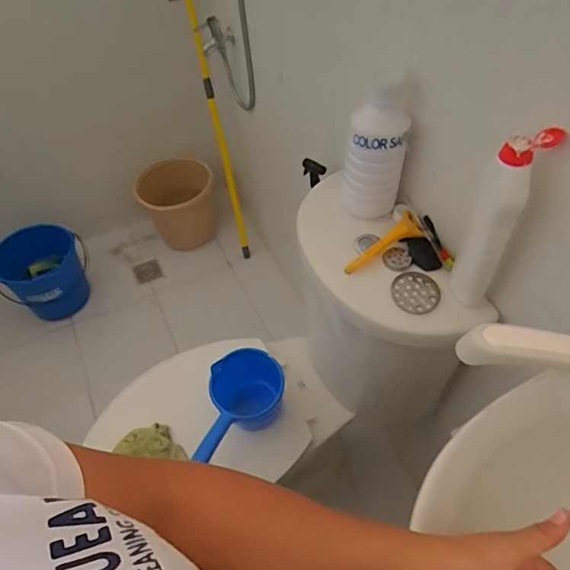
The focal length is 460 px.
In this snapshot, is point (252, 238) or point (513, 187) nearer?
point (513, 187)

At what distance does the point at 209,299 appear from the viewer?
182.3 centimetres

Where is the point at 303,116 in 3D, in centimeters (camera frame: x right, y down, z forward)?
(5.5, -50.1, 137.1)

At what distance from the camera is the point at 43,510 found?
0.190 metres

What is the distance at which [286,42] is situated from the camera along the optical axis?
44.11 inches

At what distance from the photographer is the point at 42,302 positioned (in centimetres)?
153.9

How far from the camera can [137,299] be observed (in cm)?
181.7

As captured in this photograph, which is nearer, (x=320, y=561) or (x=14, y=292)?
(x=320, y=561)

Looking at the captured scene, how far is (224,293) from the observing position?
1.814 metres

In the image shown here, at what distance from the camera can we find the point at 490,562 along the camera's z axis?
13.13 inches

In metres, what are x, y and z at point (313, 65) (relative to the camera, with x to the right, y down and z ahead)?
(0.074, -0.573, 1.202)

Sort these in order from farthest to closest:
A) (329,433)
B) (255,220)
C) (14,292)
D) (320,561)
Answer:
(255,220) > (14,292) > (329,433) > (320,561)

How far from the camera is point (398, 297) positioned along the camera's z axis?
68.9 centimetres

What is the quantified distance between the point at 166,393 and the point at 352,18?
3.208 feet

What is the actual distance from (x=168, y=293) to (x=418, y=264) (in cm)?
128.0

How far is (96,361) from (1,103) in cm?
111.5

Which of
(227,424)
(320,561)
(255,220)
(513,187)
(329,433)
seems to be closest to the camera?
(320,561)

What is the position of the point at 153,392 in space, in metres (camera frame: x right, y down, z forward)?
(-0.296, 0.241, 1.038)

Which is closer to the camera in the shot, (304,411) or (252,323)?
(304,411)

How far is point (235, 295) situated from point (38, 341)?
71.5cm

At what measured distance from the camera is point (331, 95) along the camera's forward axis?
1295 millimetres

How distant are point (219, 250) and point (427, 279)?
1.182 m

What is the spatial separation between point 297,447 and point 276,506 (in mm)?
625
